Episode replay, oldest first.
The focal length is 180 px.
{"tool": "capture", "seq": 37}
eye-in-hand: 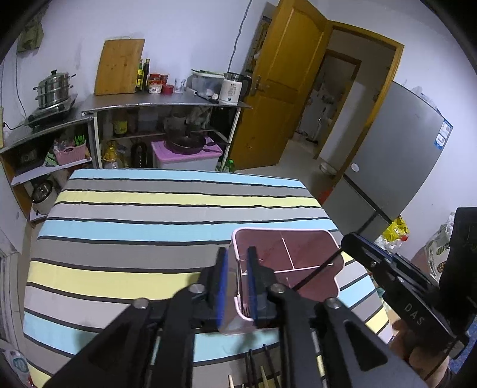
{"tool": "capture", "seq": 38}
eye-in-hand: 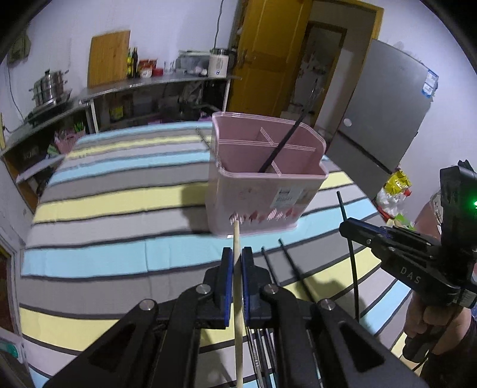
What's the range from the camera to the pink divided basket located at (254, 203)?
approximately 22 centimetres

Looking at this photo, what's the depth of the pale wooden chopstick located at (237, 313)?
approximately 10 centimetres

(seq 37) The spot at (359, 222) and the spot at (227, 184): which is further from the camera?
the spot at (359, 222)

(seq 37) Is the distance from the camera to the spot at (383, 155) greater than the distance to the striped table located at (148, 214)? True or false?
true

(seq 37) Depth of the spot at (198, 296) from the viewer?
approximately 7 centimetres

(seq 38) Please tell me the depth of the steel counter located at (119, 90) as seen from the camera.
approximately 75 centimetres

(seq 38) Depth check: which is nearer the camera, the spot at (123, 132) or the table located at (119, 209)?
the table located at (119, 209)

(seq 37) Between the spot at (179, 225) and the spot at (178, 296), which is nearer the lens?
the spot at (178, 296)

